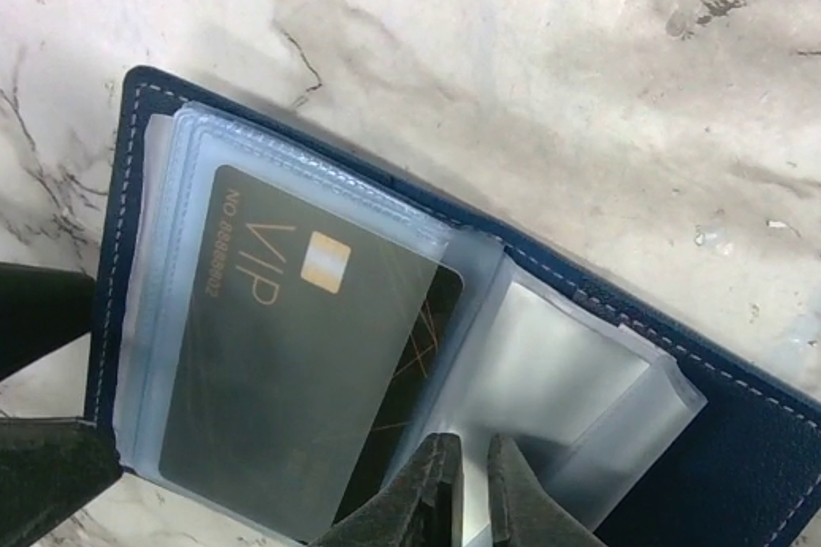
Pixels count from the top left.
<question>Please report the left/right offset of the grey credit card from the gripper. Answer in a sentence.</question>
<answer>Taken left-right from the claw, the grey credit card is located 32mm to the left.</answer>
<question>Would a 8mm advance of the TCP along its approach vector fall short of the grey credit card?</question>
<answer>Yep</answer>
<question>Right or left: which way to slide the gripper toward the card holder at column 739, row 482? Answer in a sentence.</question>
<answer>With respect to the fingers, the card holder at column 739, row 482 is located on the right.</answer>
